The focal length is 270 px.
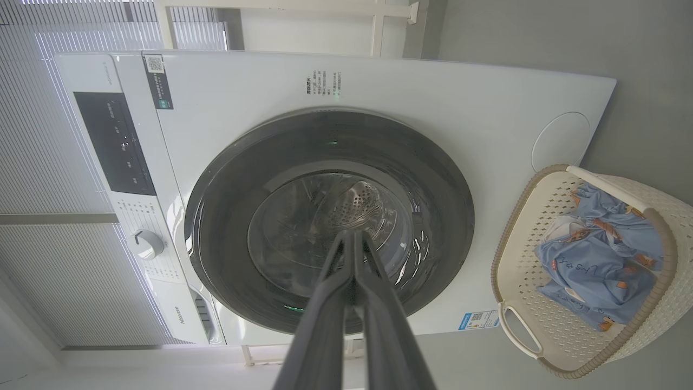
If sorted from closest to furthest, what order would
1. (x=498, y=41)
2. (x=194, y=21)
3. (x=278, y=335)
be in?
1. (x=278, y=335)
2. (x=498, y=41)
3. (x=194, y=21)

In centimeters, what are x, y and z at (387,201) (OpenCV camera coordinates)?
(7.7, -2.6, 49.4)

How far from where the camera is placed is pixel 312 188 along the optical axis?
459mm

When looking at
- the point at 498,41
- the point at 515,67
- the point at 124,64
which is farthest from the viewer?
the point at 498,41

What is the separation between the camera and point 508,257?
521 millimetres

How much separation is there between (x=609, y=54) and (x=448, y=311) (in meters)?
0.581

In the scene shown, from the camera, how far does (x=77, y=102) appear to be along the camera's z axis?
35.1 cm

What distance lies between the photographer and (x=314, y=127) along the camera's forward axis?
335 mm

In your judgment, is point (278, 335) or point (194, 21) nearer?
point (278, 335)

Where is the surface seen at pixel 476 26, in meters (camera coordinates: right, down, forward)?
(0.401, -0.583, 0.799)

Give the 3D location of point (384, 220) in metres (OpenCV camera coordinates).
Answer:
(0.078, 0.009, 0.533)

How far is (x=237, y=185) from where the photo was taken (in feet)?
1.242

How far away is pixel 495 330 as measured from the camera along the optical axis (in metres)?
0.737

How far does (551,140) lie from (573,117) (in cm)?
4.4

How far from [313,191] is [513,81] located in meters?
0.348

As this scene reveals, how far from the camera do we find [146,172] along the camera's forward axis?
404 millimetres

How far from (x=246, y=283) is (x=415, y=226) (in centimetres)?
32.9

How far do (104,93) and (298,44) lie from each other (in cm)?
102.0

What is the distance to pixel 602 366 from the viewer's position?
44.2 cm

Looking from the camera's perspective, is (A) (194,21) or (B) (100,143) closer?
(B) (100,143)

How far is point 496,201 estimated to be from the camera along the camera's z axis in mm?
481

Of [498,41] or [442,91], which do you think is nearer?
[442,91]

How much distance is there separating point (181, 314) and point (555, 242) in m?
0.740
